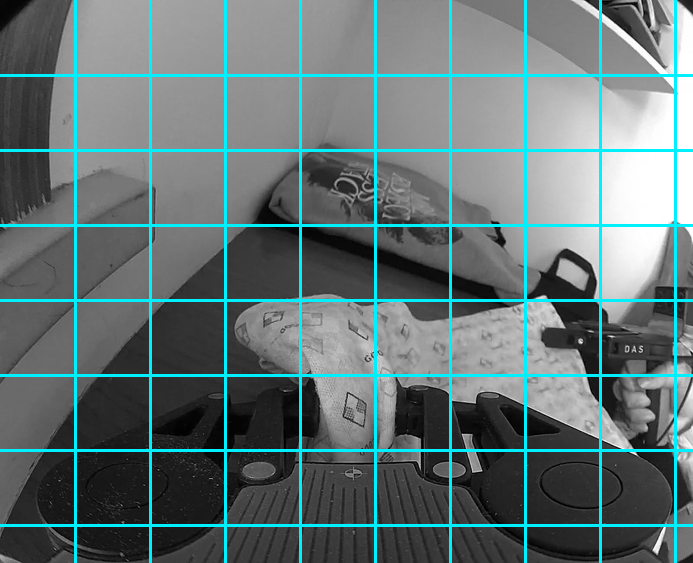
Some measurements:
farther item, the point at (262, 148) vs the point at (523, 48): the point at (523, 48)
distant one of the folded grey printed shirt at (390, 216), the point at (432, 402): the folded grey printed shirt at (390, 216)
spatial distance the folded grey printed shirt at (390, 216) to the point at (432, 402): 0.334 m
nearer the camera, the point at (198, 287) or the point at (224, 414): the point at (224, 414)
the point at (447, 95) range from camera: 0.528 m
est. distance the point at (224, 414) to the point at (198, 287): 0.184 m
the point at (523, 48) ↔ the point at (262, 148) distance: 0.568 m
